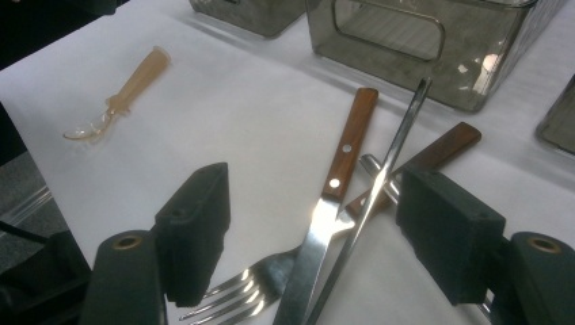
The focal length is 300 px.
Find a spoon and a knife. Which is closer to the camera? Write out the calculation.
Spoon: pixel (155, 64), depth ≈ 30.0 cm
Knife: pixel (296, 298), depth ≈ 15.0 cm
Compare the depths: 15.0 < 30.0
Closer to the camera: knife
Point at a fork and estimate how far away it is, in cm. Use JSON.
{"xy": [252, 290], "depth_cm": 16.1}
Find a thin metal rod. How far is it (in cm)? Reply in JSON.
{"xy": [419, 95], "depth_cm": 19.6}
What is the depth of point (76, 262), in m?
0.27
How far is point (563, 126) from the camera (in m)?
0.16
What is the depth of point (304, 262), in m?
0.16
